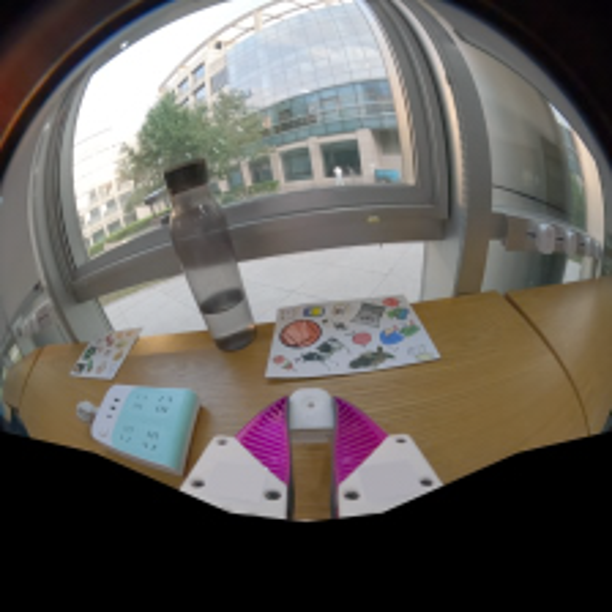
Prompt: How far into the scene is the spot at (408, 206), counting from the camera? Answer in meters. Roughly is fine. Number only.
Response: 0.33

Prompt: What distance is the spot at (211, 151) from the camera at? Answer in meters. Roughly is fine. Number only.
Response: 0.35

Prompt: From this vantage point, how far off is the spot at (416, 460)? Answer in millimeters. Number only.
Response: 74

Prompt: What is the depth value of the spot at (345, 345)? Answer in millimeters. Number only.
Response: 301

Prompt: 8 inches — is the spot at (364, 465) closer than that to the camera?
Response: yep

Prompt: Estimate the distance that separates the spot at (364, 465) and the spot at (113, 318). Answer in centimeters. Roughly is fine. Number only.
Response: 375

